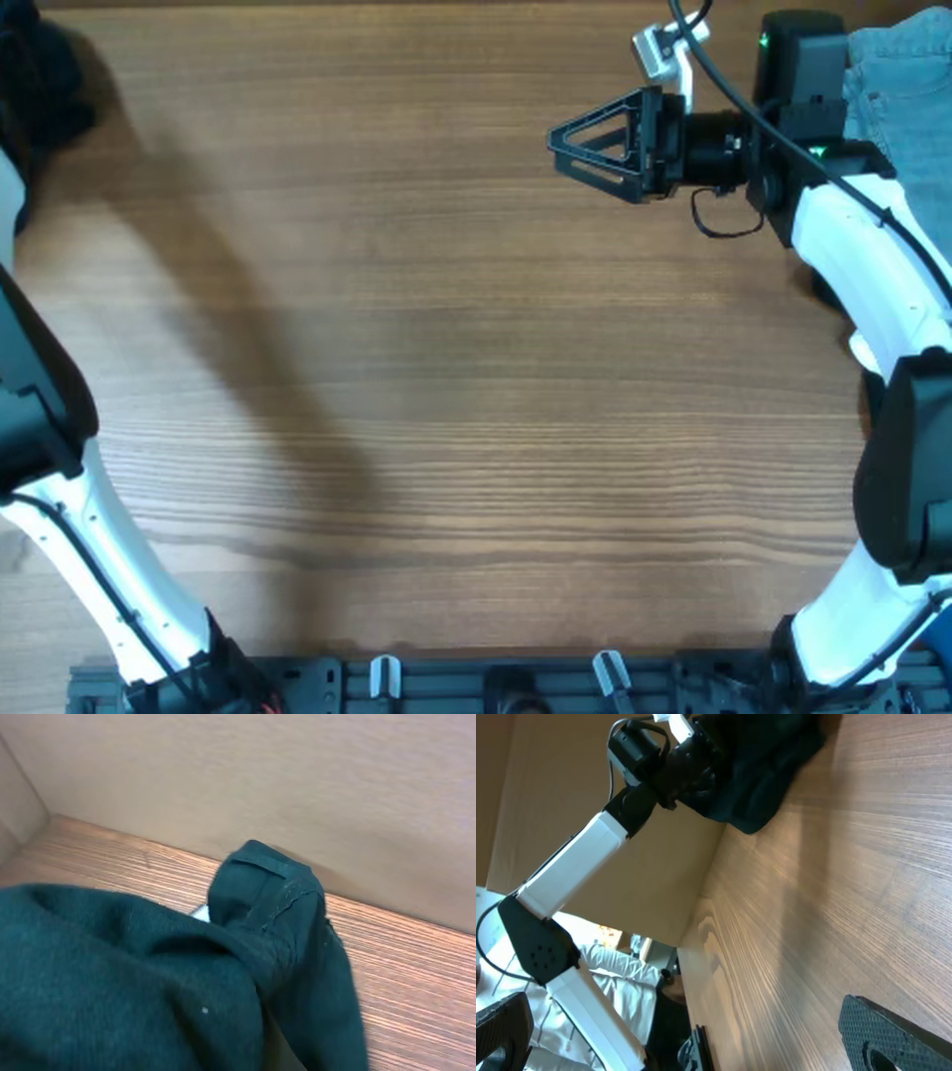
1. Looking at this photo, what's the depth of the surface at (761, 944)? Tell me briefly.
Close to 554 mm.
2. How far does the surface at (876, 769) lie from the point of view of this shot? Tell me briefly.
About 416 mm.
3. depth from camera for the surface at (640, 913)
Tell me briefly.
Somewhere near 993 mm.
4. which one is more distant the surface at (515, 888) or the surface at (798, 845)
Tell me briefly.
Farther: the surface at (515, 888)
